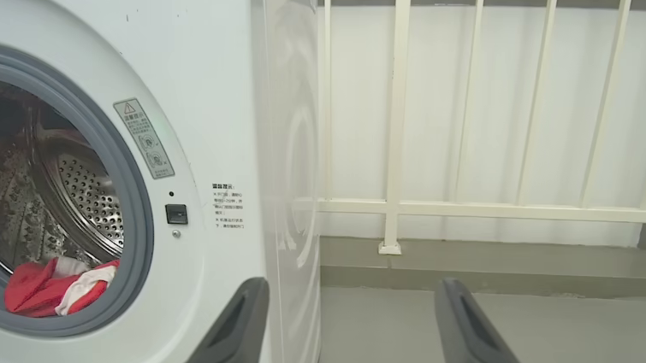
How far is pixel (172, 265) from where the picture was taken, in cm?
45.0
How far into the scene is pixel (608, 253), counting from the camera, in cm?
130.2
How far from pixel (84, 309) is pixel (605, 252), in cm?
147.2
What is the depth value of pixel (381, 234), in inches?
55.8
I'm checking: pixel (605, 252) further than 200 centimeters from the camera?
No.
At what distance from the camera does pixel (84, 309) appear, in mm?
476
